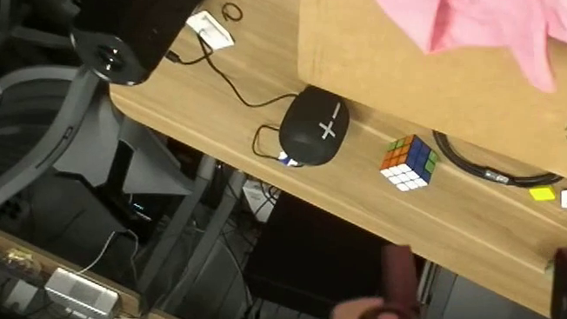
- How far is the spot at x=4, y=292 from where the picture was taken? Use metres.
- ~3.06 meters
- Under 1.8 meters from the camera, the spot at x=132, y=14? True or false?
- True
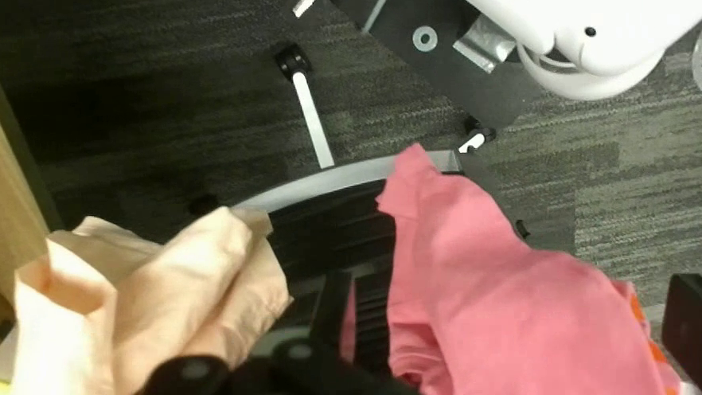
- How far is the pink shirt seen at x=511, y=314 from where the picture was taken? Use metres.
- ~0.24 meters
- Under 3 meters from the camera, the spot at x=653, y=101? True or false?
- True
